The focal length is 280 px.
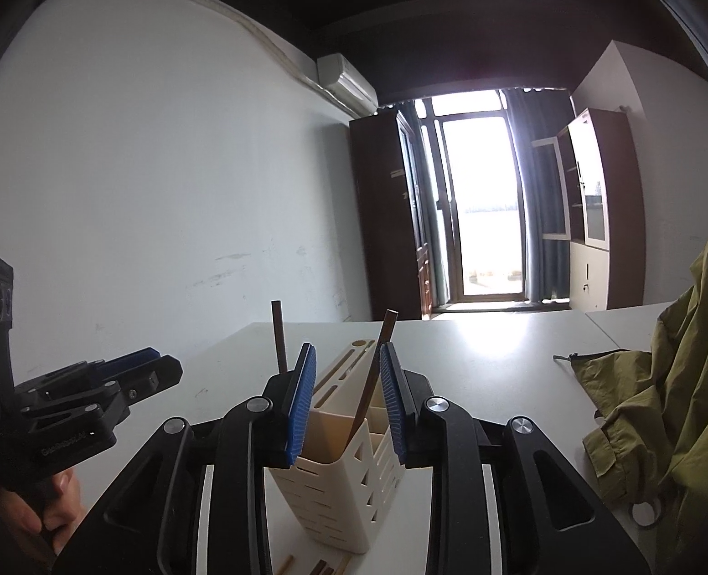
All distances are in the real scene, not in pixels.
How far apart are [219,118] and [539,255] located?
2.955 metres

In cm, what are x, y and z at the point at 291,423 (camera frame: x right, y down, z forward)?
(-1.9, 4.1, 7.6)

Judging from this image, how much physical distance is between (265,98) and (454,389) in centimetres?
151.2

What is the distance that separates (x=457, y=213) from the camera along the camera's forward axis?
294.6 centimetres

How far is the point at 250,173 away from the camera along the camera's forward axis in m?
1.121

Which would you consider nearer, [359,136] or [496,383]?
[496,383]

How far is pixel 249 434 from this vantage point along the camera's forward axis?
65 millimetres

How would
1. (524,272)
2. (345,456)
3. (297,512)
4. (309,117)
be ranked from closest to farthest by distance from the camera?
(345,456)
(297,512)
(309,117)
(524,272)

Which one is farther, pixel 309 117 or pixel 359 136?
pixel 359 136

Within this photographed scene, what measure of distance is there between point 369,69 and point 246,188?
209.6 cm

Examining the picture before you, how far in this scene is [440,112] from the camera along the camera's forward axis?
2.706 meters

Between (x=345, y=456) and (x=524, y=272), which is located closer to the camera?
(x=345, y=456)

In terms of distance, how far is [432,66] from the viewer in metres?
2.021

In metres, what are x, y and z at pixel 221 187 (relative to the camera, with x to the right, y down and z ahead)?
(-0.526, -0.395, 0.976)

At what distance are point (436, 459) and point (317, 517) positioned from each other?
0.206 meters

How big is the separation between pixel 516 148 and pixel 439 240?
1363mm

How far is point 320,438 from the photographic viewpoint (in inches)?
8.66

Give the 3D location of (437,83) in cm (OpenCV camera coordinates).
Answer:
(86.4, -210.4, 222.8)

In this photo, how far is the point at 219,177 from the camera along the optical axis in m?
0.961

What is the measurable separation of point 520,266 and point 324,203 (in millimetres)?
2337

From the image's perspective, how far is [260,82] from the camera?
3.671 feet

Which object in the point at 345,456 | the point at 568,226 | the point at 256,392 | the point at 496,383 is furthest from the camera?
the point at 568,226

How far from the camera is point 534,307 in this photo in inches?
97.53
